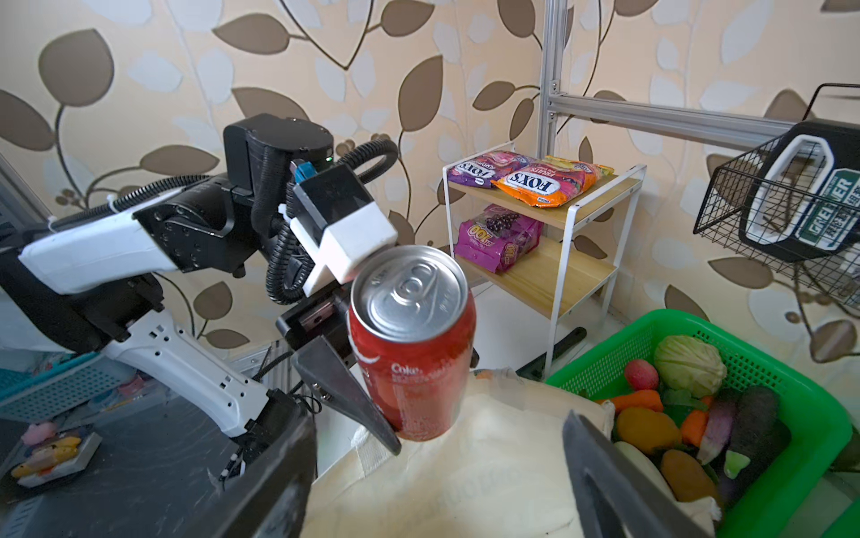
Q1. I need to point straight at the can. How much left/right, how much up/down (inches)?
A1. 0.4 to the left; 0.4 up

Q2. 3 inches forward along the gripper axis — would that still leave it short of the can? Return a boolean.
A2. False

